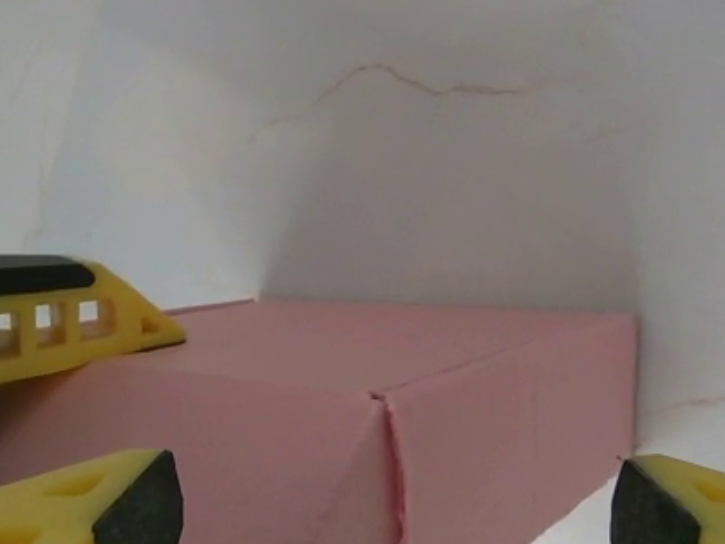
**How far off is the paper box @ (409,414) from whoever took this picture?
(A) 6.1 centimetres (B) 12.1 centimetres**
B

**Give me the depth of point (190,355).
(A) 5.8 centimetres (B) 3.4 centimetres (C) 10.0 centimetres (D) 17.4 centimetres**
D

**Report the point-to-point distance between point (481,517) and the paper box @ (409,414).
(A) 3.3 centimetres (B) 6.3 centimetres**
A

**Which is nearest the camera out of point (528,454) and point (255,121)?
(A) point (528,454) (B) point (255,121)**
A

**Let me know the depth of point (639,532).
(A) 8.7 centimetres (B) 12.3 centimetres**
A

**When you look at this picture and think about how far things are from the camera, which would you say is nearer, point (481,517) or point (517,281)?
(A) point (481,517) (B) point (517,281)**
A

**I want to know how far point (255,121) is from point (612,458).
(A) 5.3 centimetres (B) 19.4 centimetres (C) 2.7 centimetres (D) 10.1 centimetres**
B

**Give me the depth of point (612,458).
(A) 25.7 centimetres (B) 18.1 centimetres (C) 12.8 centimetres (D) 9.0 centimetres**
B

